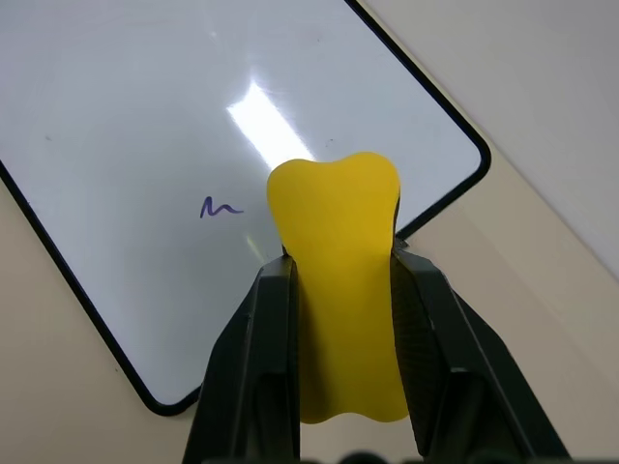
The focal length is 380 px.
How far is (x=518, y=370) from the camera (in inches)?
2.49

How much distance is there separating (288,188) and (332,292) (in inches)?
1.16

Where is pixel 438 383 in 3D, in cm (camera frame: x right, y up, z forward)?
(2.3, -2.6, 6.4)

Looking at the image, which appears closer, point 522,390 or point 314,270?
point 522,390

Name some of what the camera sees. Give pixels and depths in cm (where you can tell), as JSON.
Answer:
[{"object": "eraser", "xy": [344, 279], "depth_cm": 9.3}, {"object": "drawings", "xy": [221, 206]}]

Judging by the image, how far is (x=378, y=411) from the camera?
9.2cm

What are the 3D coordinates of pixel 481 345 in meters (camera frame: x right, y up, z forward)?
(0.030, -0.020, 0.065)

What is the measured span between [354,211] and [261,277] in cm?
3.2

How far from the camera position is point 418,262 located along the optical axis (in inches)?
3.39

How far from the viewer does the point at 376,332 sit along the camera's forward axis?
0.301ft

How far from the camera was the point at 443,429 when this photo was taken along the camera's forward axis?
67 millimetres

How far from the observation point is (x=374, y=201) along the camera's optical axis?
9.9 centimetres

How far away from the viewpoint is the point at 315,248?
0.313 feet

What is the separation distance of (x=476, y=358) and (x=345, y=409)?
41 mm

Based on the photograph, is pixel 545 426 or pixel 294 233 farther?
pixel 294 233

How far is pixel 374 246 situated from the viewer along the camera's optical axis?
0.313 feet
